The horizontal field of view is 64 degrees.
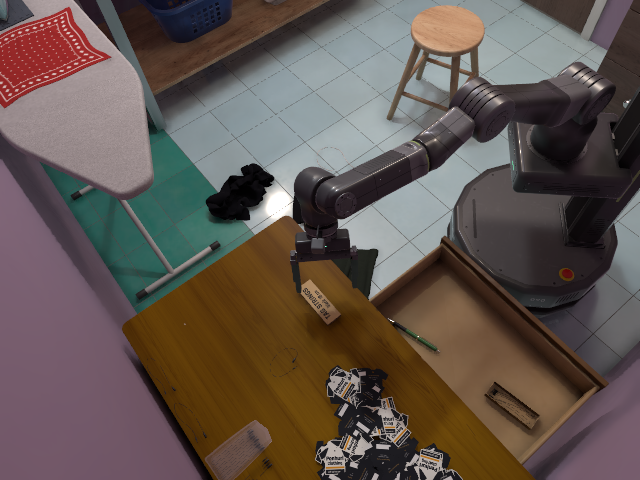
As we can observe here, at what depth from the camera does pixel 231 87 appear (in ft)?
8.545

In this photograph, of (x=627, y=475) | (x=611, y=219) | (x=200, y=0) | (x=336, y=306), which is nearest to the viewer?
(x=627, y=475)

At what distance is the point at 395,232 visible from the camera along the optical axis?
2.109 metres

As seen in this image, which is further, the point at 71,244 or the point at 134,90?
the point at 71,244

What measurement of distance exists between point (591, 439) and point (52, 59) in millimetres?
1609

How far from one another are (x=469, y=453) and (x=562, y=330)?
1.065m

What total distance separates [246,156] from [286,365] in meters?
1.461

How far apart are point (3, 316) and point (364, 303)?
74.0 cm

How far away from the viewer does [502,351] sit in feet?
3.824

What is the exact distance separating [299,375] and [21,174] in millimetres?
1041

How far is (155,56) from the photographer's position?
2.457 m

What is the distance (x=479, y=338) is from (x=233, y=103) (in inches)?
71.52

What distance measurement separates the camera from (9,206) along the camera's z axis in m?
0.999

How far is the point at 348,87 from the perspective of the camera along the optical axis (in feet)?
8.386

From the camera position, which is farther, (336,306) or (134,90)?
(134,90)

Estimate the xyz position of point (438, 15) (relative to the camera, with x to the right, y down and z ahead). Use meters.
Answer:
(0.486, -0.921, 2.108)

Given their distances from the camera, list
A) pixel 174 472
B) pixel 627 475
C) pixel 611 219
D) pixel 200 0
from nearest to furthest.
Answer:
pixel 627 475, pixel 174 472, pixel 611 219, pixel 200 0

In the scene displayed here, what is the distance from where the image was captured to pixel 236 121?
248.1 cm

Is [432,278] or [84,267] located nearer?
[432,278]

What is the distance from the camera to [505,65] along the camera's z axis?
257.2 cm

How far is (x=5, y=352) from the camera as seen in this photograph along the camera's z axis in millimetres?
493

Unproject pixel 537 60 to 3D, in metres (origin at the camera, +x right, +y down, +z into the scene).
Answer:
(1.090, -0.900, 2.577)

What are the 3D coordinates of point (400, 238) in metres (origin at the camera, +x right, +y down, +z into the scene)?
(0.328, -0.006, 2.093)
